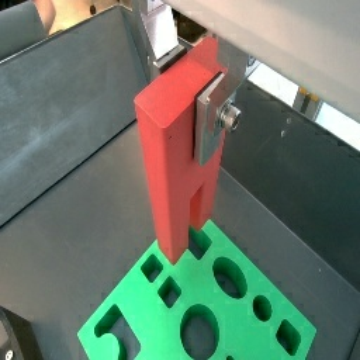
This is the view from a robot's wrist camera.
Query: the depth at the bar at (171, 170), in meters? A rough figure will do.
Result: 0.13
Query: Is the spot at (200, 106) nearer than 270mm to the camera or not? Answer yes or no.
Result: yes
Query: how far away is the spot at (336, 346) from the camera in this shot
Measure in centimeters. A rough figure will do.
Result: 32
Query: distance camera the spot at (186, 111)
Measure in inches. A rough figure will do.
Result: 4
